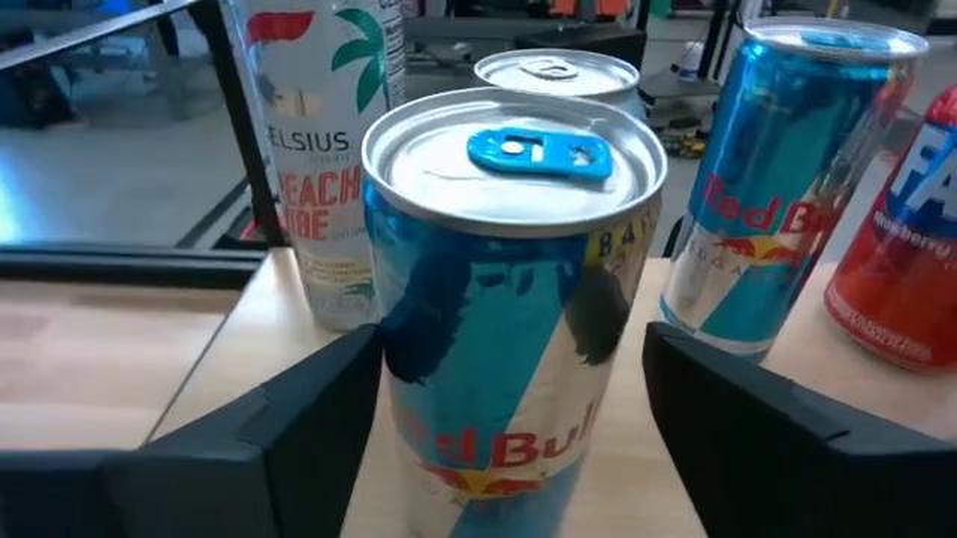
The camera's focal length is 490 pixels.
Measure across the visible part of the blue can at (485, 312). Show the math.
True size ≈ 4.7 cm
Edge pixels: (379, 312), (630, 312)
Size in pixels = 630 - 379 = 251 px
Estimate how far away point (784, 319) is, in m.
0.202
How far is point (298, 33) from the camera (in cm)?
15.0
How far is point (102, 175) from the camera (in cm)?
213.6
